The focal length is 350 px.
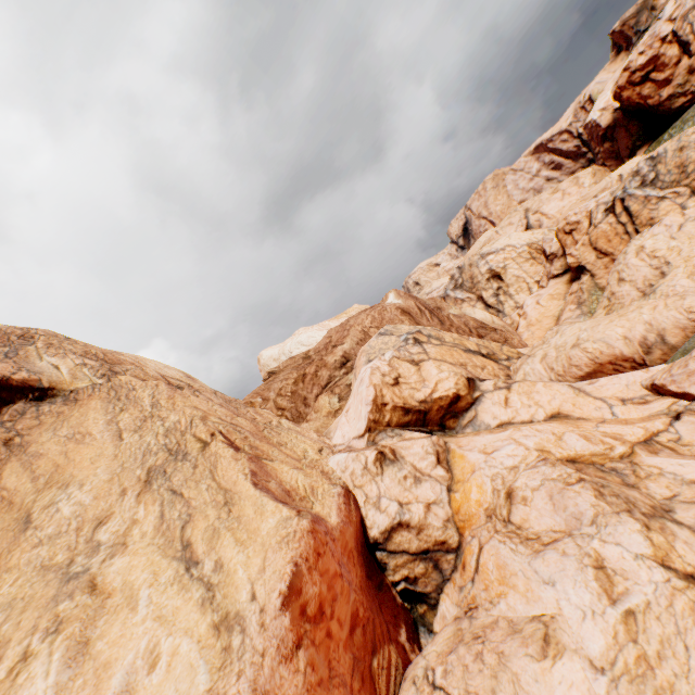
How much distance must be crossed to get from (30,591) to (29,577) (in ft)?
1.32

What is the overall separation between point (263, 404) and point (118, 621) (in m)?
15.6

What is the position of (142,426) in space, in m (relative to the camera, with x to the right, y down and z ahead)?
(-6.48, 2.49, 10.99)

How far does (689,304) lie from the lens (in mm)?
10992

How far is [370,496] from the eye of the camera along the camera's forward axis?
11.7 metres

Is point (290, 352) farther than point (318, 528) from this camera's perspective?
Yes

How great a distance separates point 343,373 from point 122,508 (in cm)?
1442

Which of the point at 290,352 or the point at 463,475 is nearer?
the point at 463,475

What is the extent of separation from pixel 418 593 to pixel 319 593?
5.92 meters

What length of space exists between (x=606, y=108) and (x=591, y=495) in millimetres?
83235

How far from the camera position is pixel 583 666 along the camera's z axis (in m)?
6.21

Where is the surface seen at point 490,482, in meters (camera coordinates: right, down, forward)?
(4.08, 3.86, 9.92)

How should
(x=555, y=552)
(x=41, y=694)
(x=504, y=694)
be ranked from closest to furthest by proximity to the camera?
1. (x=41, y=694)
2. (x=504, y=694)
3. (x=555, y=552)

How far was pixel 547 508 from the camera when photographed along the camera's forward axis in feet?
28.1

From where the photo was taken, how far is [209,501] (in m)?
8.23

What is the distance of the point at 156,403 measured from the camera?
11.9 m

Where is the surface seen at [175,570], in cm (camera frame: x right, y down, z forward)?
(-337, 436, 680)

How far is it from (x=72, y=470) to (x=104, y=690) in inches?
233

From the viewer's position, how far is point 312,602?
6699 mm

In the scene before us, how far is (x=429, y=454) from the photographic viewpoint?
39.9 ft

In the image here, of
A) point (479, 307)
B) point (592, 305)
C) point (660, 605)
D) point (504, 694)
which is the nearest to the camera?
point (660, 605)

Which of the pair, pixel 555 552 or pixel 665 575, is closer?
pixel 665 575

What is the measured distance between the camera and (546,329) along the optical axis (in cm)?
3256
